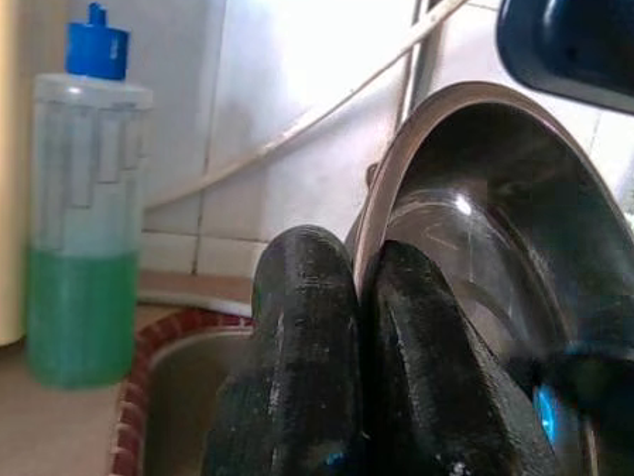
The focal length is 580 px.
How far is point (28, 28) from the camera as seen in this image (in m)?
0.267

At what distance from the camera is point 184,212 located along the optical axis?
0.475m

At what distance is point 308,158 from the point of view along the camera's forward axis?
48.8cm

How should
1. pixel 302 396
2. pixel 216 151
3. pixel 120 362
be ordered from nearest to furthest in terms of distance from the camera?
pixel 302 396 < pixel 120 362 < pixel 216 151

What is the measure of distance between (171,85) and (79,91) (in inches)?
7.24

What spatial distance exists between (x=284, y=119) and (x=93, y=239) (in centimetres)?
22.9

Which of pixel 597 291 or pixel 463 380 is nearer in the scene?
pixel 463 380

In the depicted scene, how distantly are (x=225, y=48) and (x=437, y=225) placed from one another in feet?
1.043

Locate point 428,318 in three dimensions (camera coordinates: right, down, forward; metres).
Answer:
(0.014, 0.010, 0.073)

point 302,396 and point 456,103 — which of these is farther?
point 456,103

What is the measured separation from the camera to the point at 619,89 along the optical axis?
0.514 metres

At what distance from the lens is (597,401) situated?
0.193 m

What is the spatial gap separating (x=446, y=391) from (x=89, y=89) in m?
0.257

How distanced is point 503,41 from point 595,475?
0.402 meters

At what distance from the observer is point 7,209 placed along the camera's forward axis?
0.917ft

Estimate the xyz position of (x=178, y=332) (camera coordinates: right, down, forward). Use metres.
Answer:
(-0.100, 0.068, 0.407)

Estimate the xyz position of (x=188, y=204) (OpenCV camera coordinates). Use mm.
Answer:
(-109, -28, 473)

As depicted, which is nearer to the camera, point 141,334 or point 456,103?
point 456,103

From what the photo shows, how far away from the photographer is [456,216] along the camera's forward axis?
19.5 cm

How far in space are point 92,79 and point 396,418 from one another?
0.856ft

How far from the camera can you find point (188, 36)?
1.438 ft

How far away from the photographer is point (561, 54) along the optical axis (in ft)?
1.575

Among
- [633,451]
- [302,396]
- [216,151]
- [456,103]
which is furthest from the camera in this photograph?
[216,151]
